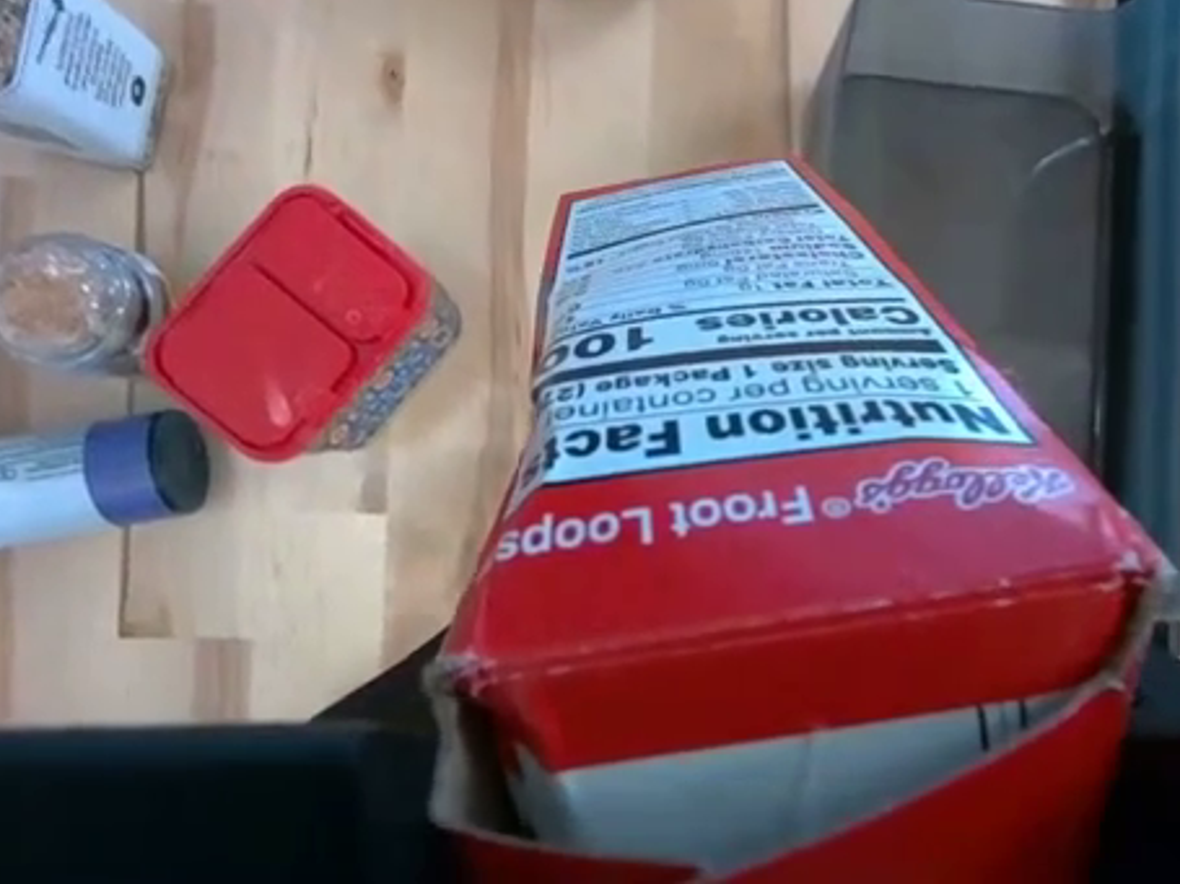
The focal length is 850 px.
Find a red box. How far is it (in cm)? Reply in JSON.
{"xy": [797, 639], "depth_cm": 4.2}
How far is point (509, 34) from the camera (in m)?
0.304
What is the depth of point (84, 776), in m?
0.035
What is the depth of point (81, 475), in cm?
25.2
